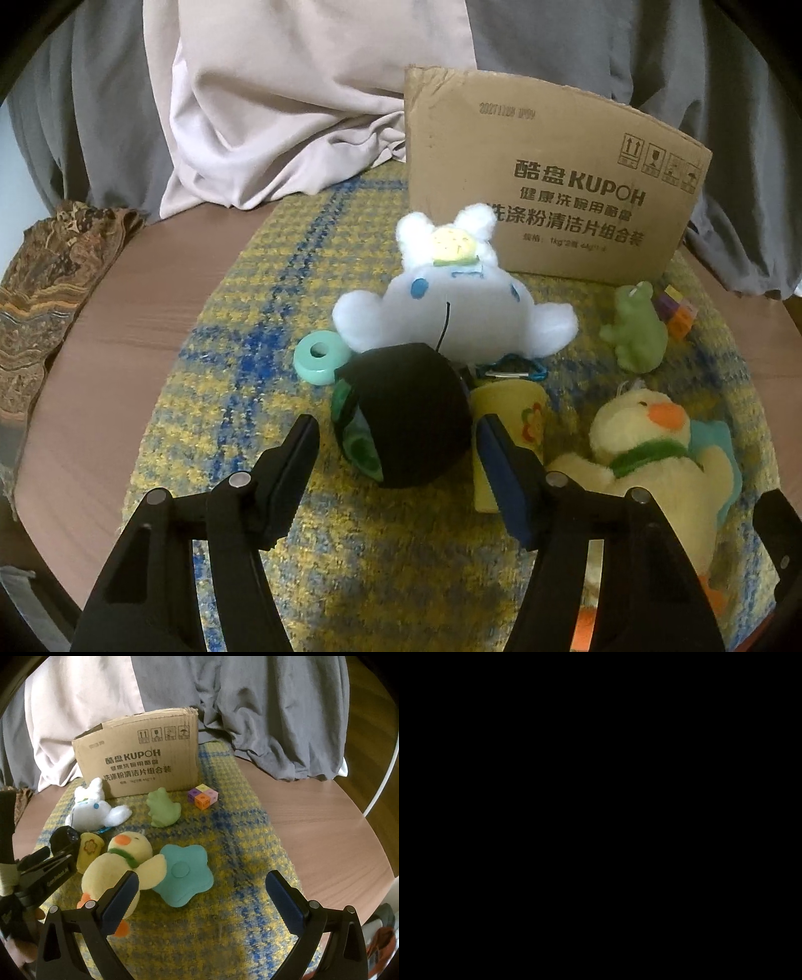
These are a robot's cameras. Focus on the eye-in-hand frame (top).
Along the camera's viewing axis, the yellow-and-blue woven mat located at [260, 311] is 21.9 centimeters out.
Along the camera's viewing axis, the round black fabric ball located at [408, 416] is 9.9 centimeters out.
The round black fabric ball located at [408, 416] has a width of 4.9 centimeters.
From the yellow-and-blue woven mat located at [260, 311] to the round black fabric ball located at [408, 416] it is 16.8 centimeters.
